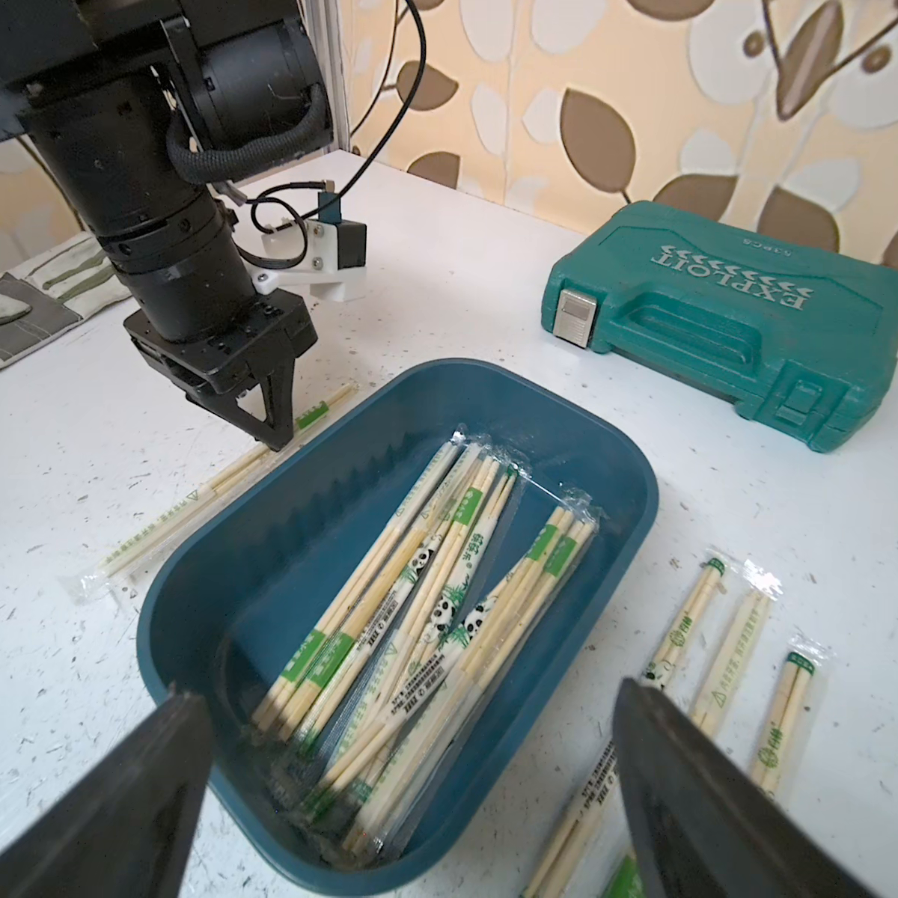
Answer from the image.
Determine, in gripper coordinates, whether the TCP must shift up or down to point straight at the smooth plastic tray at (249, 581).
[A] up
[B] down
B
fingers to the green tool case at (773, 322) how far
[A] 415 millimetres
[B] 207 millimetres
A
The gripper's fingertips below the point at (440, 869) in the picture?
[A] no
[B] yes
A
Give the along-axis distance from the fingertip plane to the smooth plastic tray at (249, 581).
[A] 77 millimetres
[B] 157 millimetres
B
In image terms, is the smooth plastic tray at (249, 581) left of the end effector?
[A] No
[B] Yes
B
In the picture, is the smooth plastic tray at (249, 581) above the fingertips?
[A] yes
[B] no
A
